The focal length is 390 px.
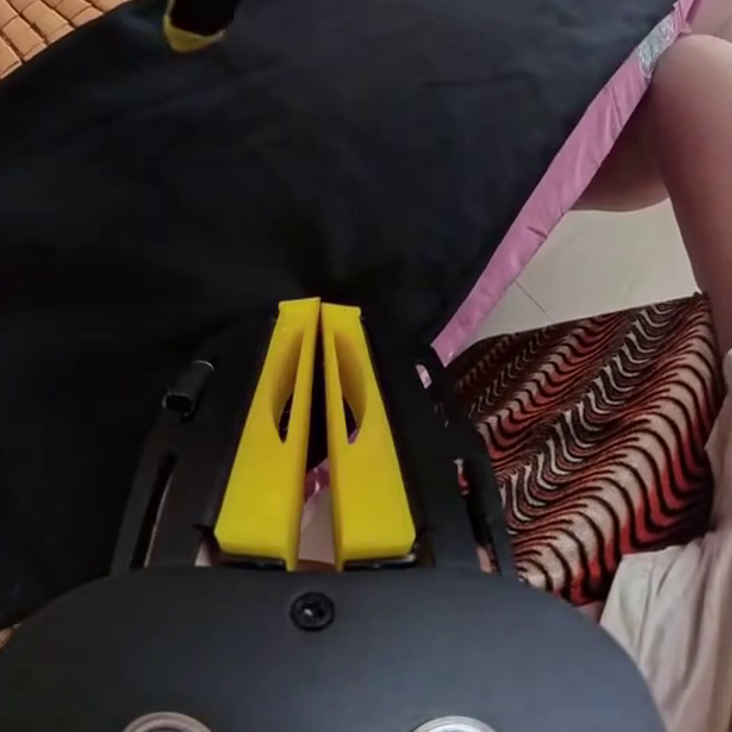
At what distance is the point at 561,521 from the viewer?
0.864 ft

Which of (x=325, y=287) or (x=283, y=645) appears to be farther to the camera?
(x=325, y=287)

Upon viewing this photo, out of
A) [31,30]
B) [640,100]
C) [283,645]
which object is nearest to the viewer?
[283,645]

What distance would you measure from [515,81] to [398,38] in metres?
0.09

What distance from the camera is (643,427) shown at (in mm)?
263

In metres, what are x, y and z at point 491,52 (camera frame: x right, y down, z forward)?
(0.097, -0.218, 0.216)

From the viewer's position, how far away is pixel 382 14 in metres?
0.20

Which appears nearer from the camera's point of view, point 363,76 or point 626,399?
point 363,76

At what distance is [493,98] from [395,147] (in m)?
0.09

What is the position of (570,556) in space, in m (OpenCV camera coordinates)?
(0.139, 0.133, 0.238)

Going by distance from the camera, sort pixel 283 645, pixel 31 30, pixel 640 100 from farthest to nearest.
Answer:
1. pixel 640 100
2. pixel 31 30
3. pixel 283 645

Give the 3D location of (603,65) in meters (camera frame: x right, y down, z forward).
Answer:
(0.225, -0.256, 0.250)

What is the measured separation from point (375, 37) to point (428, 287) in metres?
0.17

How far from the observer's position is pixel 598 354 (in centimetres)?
38.2

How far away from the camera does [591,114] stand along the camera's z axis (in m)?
0.25

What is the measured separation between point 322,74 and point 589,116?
8.69 inches

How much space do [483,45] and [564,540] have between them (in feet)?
1.16

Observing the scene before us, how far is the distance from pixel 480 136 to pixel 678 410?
0.812 feet

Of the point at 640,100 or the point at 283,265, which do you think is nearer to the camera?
the point at 283,265

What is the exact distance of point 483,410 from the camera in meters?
0.49

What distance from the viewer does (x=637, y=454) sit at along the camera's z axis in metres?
0.25

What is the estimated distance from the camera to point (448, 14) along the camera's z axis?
21.0 centimetres

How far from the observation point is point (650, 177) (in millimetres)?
419
